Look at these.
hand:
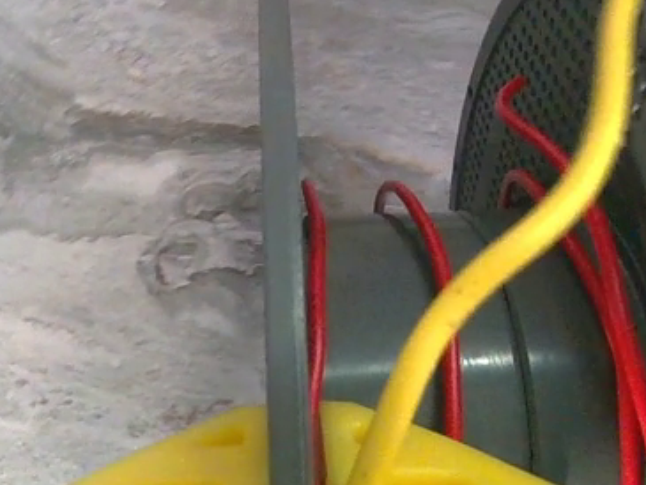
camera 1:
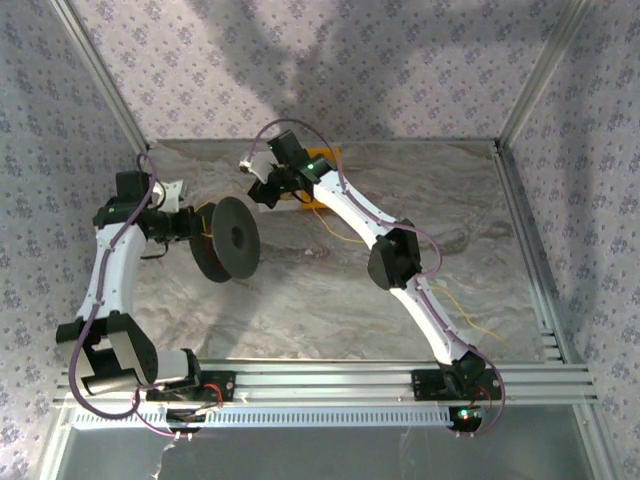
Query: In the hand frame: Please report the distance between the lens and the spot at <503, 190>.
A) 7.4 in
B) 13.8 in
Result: A
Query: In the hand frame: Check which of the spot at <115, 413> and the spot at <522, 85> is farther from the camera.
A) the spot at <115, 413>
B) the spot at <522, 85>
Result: A
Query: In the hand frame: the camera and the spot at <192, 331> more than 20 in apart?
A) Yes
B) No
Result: B
